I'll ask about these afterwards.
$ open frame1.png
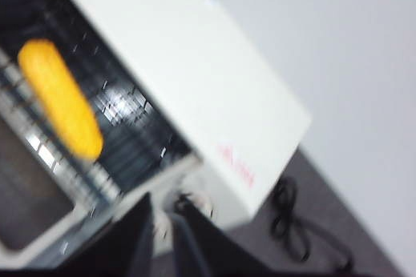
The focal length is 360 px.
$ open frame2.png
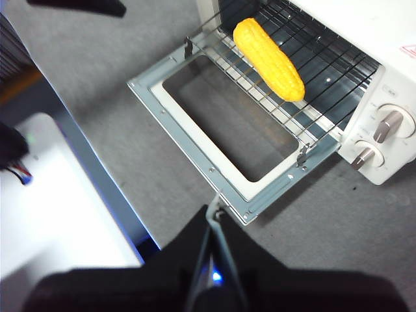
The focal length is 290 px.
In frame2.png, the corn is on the right.
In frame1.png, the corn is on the left.
